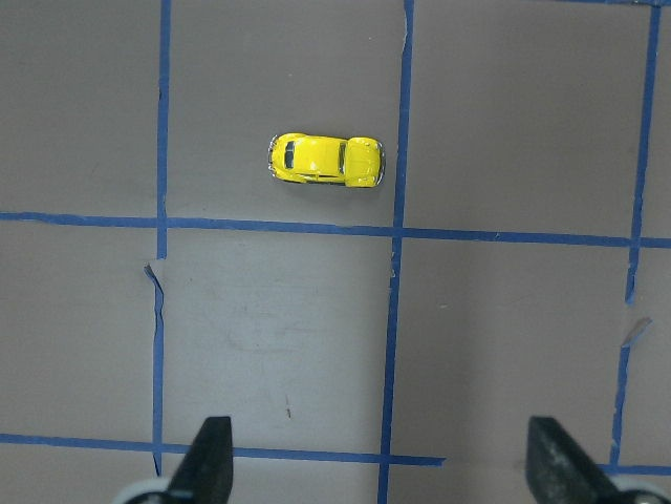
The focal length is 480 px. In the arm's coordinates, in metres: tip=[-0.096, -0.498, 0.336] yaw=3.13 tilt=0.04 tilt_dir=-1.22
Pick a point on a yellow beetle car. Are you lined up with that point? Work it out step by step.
Yellow beetle car: pixel (301, 158)
Going straight down, the gripper lands at: (356, 288)
Offset right in the picture ≈ -0.050 m
Offset up in the picture ≈ 0.128 m
Picture right, in the arm's axes = (cos(yaw), sin(yaw)) = (cos(3.13), sin(3.13)) = (-1.000, 0.012)
Picture up, in the arm's axes = (-sin(yaw), cos(yaw)) = (-0.012, -1.000)
Move = offset right × picture right + offset up × picture up = -0.050 × (-1.000, 0.012) + 0.128 × (-0.012, -1.000) = (0.048, -0.129) m
New position = tip + move = (-0.096, -0.498) + (0.048, -0.129) = (-0.048, -0.627) m
Length of the move = √(0.048² + (-0.129)²) = 0.138 m
Lined up (within 0.02 m)? 0.138 ≥ 0.02, so no
